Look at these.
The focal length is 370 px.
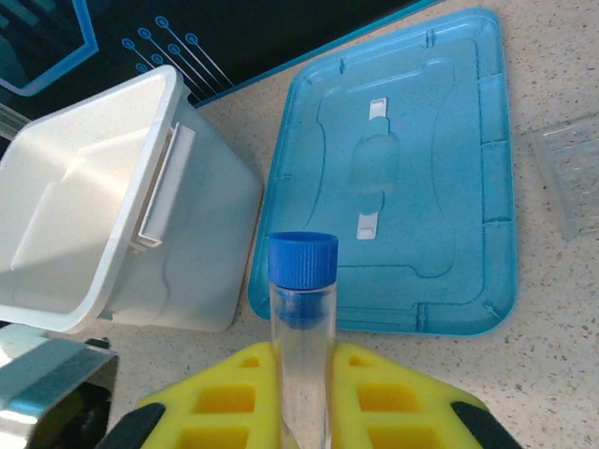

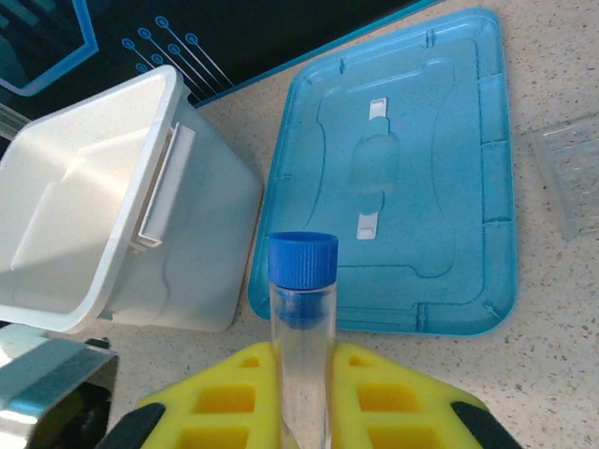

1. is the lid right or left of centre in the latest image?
Right
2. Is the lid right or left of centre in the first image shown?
Right
